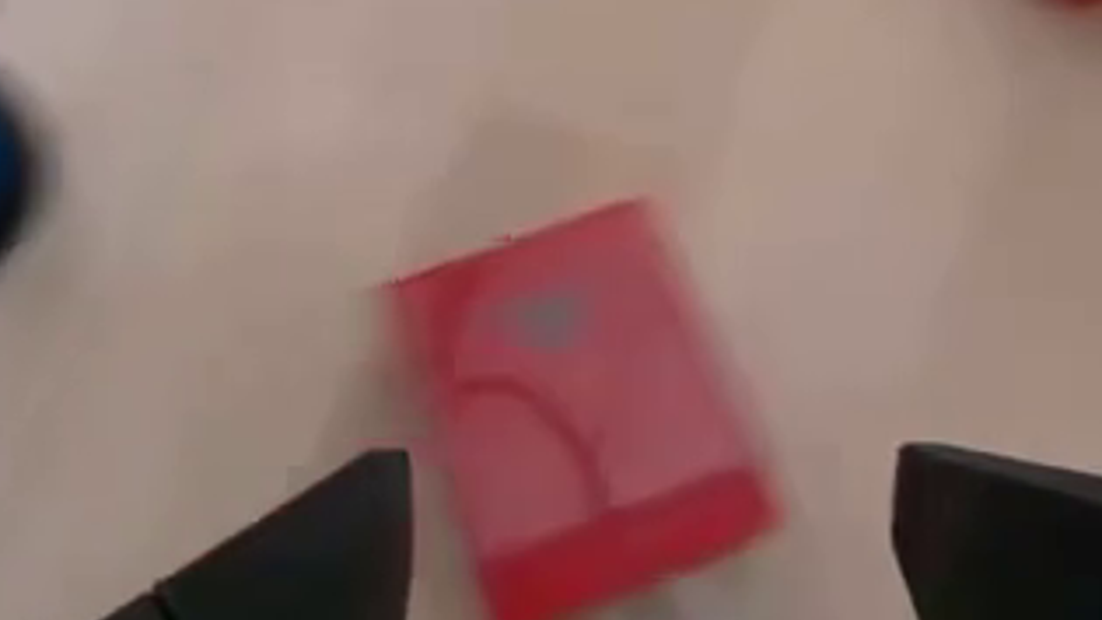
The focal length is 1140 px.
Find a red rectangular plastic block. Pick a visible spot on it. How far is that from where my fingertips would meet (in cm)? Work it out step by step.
Where the fingertips would meet: pixel (674, 502), depth ≈ 10.9 cm
Red rectangular plastic block: pixel (603, 464), depth ≈ 16.0 cm
Ahead = object depth - fingertip depth = 16.0 - 10.9 = 5.1 cm
Right of the fingertips ≈ -0.5 cm
Down from the fingertips ≈ 0.3 cm
Straight-line distance = √(ahead² + right² + down²) = √(5.1² + (-0.5)² + 0.3²) = 5.1 cm
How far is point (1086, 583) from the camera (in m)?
0.075
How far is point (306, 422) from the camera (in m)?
0.193
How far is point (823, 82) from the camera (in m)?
0.214
